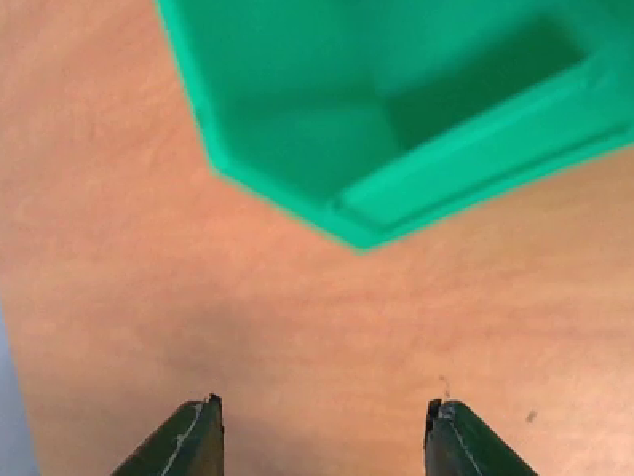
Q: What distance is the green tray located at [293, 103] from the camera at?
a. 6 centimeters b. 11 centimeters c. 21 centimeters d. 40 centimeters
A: c. 21 centimeters
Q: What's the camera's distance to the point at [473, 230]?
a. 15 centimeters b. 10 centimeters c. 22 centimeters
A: c. 22 centimeters
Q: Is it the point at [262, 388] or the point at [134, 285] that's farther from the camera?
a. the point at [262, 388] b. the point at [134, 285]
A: b. the point at [134, 285]
